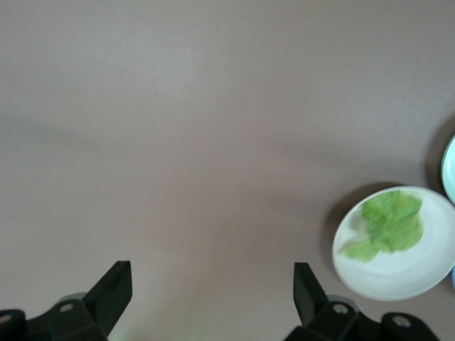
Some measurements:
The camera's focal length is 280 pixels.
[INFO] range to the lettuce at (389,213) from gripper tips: 0.443 metres
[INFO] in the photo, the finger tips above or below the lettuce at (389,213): below
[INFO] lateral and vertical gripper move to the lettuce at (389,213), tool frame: 0.297 metres to the right, 0.038 metres down
